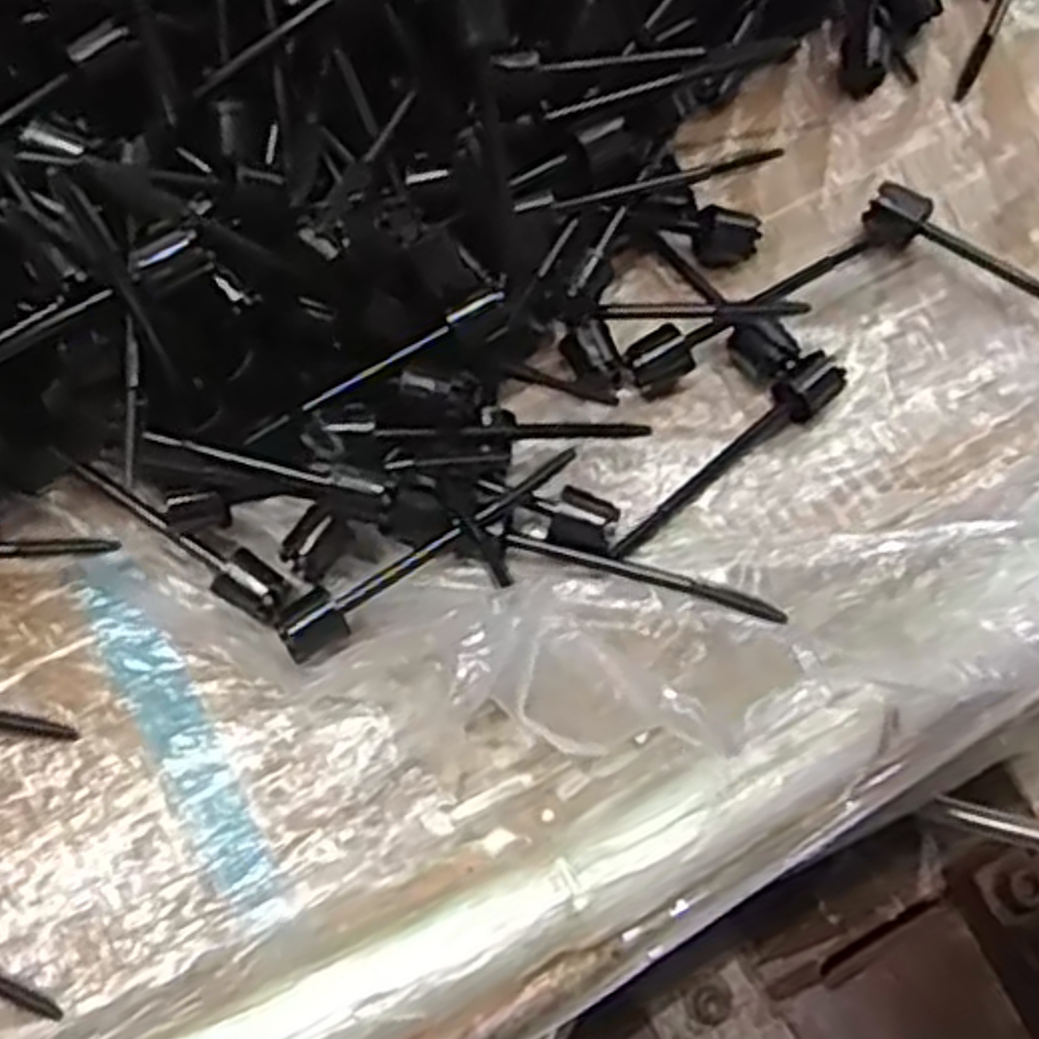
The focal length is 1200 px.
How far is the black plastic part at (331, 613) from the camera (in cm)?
30.5
